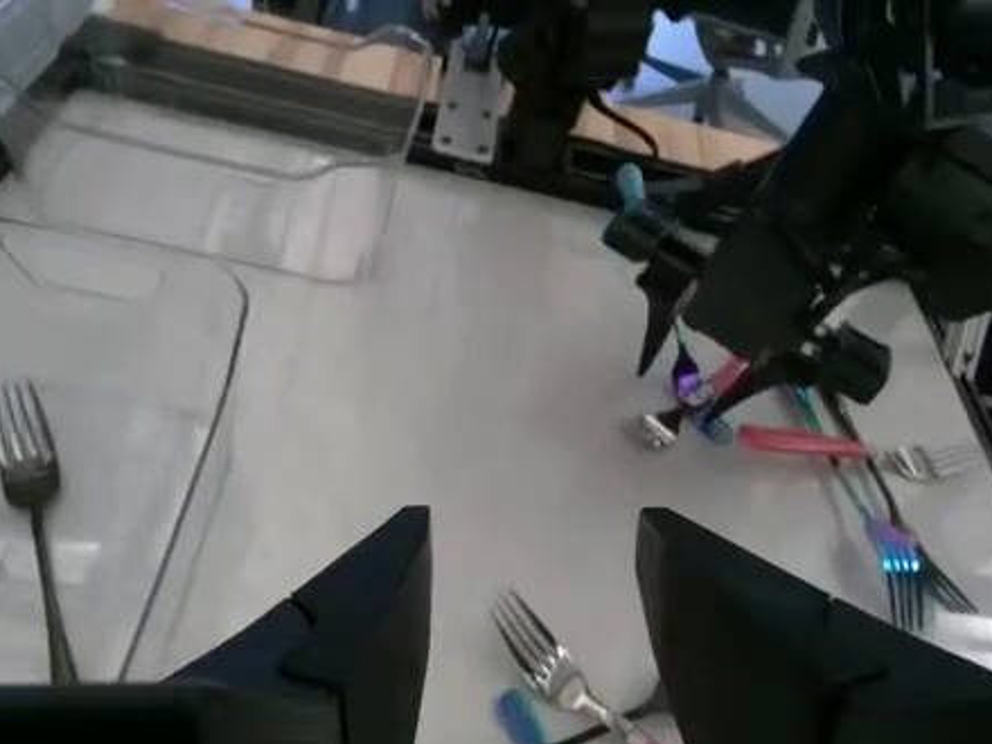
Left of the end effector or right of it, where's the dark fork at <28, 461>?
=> Left!
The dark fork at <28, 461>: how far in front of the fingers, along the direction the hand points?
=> The dark fork at <28, 461>: 25.7 centimetres.
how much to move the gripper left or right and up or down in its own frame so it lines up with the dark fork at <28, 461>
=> Move the gripper 24.6 centimetres to the left and 10.1 centimetres down.
